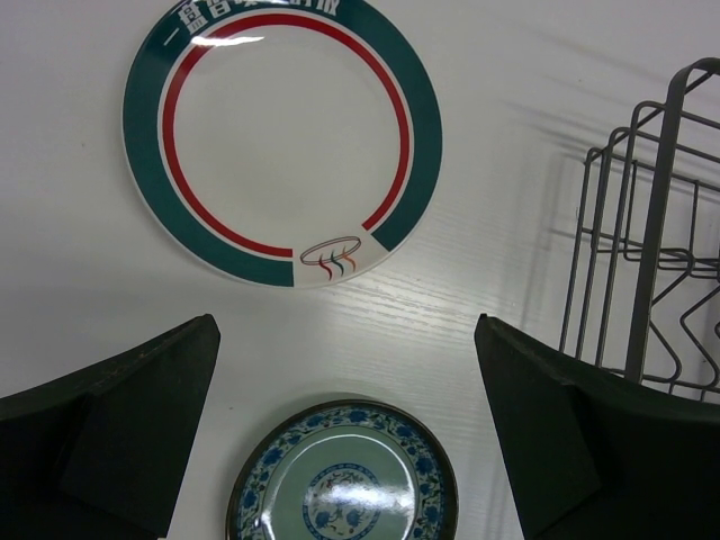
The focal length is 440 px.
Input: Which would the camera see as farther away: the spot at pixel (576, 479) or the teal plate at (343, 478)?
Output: teal plate at (343, 478)
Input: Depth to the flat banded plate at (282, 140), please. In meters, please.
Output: 0.290
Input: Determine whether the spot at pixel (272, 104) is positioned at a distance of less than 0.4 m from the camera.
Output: yep
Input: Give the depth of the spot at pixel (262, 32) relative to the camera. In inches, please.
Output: 11.3
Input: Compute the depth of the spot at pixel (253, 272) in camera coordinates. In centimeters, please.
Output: 27.7
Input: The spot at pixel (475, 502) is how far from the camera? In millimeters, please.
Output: 313
